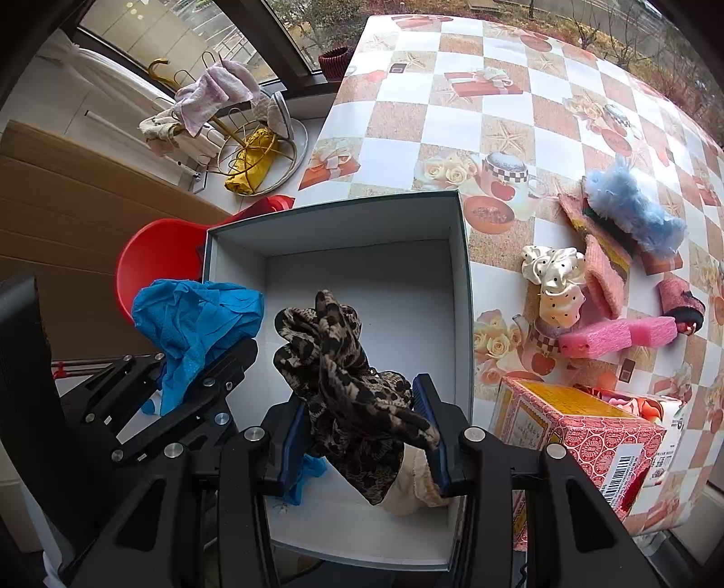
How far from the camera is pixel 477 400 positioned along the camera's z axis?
0.240 metres

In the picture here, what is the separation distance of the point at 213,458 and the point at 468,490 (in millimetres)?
78

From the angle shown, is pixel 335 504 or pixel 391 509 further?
pixel 335 504

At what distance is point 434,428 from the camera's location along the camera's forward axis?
0.080 metres

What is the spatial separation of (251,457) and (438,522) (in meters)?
0.242

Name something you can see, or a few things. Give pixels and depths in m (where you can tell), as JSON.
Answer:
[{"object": "leopard-print scarf", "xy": [344, 380], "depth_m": 0.091}, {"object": "open box", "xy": [460, 289]}, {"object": "pink foam block", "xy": [615, 336]}, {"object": "tabletop", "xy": [452, 90], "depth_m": 0.257}, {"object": "red patterned carton", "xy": [583, 439], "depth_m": 0.089}, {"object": "cream dotted scrunchie", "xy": [554, 284], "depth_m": 0.167}]

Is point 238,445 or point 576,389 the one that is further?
point 576,389

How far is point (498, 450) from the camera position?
0.225 ft

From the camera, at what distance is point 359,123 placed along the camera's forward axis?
285 mm

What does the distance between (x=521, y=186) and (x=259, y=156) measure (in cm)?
99.0

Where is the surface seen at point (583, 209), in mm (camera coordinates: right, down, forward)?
(229, -105, 213)

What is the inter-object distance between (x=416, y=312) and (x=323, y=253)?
11.4cm

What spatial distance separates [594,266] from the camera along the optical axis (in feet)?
0.556

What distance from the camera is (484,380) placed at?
0.788 ft

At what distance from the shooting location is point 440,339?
0.818 ft

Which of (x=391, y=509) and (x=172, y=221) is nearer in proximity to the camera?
(x=391, y=509)

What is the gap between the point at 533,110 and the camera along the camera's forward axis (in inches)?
9.09

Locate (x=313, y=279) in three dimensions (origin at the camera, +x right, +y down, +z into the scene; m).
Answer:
(-0.053, -0.031, 0.284)
